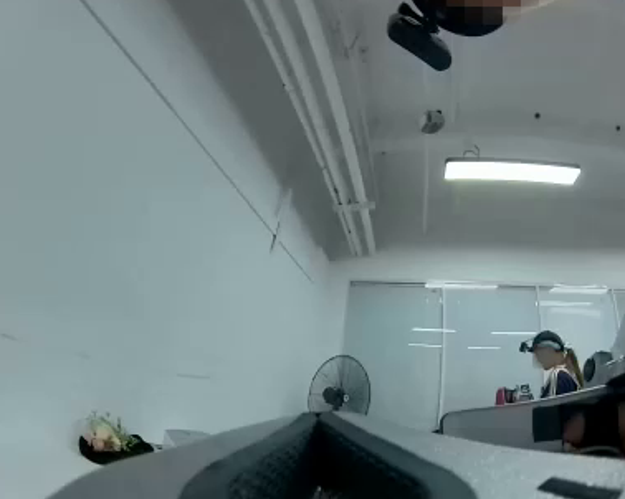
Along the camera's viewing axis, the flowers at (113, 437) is 55.1 centimetres out.
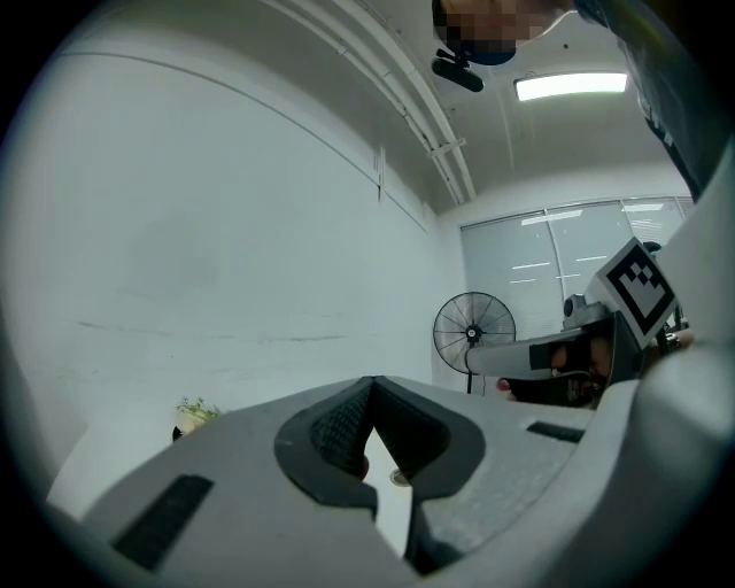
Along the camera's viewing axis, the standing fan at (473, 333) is 150.3 centimetres out.
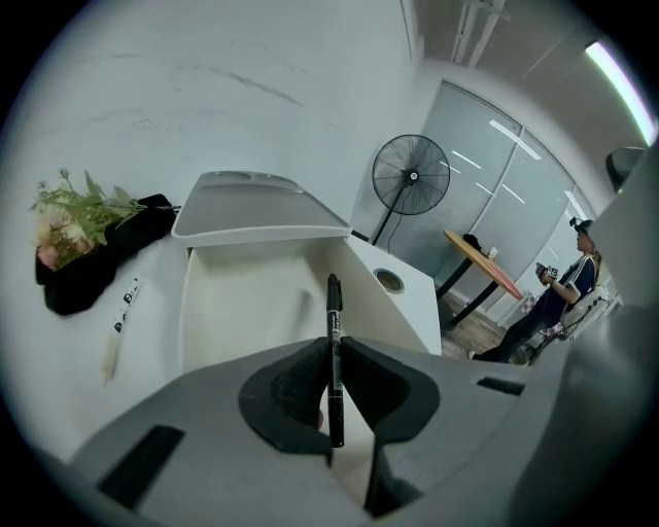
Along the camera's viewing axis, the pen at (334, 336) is 10.7 centimetres out.
